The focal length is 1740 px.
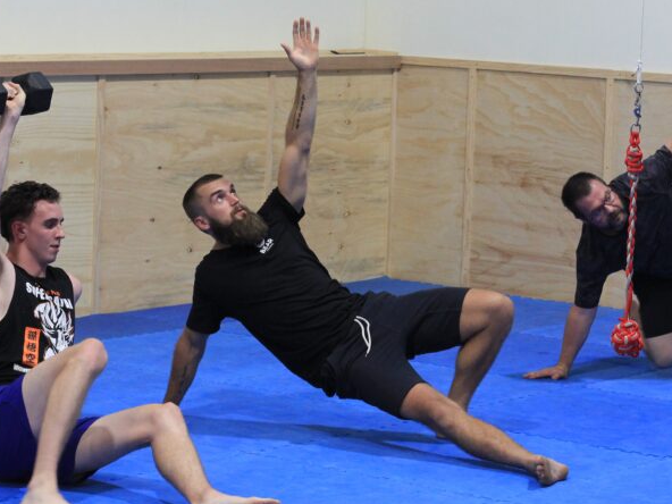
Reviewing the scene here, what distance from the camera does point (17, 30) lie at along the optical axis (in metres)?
8.12

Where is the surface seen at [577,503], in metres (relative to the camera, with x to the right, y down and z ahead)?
(0.73, 0.76, 5.26)

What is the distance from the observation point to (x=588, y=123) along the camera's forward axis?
889cm

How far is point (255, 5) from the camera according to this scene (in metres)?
9.17

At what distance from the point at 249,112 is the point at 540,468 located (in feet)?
12.6

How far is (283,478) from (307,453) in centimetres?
34

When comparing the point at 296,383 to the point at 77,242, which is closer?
the point at 296,383

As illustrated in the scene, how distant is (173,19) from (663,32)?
8.08ft

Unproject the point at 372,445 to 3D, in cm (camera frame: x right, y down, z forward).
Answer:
(13, 66, 594)

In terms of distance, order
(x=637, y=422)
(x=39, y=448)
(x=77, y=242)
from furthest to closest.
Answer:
(x=77, y=242)
(x=637, y=422)
(x=39, y=448)

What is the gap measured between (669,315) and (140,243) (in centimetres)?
264

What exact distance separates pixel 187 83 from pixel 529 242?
2.01 m

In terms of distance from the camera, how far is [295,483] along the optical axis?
5428 millimetres

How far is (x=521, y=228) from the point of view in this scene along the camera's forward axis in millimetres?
9217

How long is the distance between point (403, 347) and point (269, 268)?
522mm

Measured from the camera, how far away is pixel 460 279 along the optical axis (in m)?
9.51

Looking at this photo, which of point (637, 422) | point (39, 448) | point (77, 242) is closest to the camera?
point (39, 448)

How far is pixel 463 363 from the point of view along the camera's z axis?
6105mm

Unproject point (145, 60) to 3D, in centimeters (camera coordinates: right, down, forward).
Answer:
(-90, -91, 833)

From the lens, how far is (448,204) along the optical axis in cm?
950

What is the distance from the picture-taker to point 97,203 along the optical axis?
8.24 m

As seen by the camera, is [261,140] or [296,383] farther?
[261,140]

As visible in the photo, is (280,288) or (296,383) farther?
(296,383)
